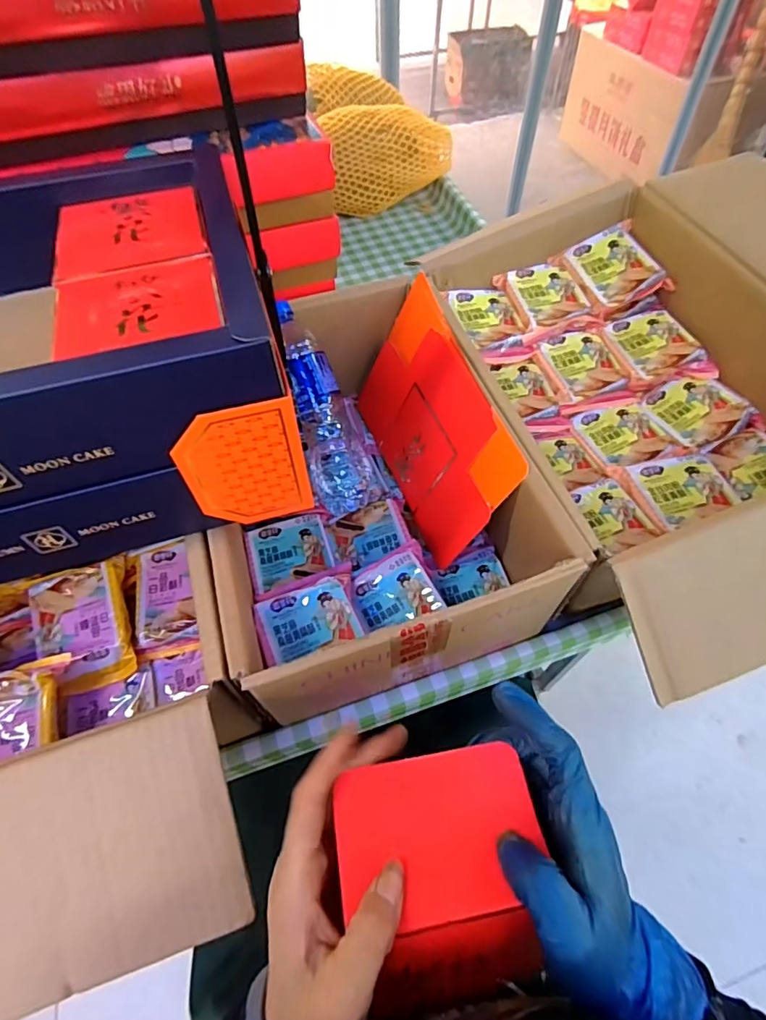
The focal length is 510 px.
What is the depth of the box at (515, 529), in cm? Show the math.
Edges: (295, 303), (429, 675)
Real span ≈ 40.1 cm
Apparent span = sqrt((429 - 295)^2 + (675 - 303)^2) = 395 px
Distance from the camera = focal length * real span / apparent span = 510 * 40.1 / 395 = 51.8 cm
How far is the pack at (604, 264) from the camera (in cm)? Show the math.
Edges: (550, 259), (671, 288)
Real span ≈ 14.8 cm
Apparent span = sqrt((671 - 550)^2 + (288 - 259)^2) = 124 px
Distance from the camera = focal length * real span / apparent span = 510 * 14.8 / 124 = 60.9 cm
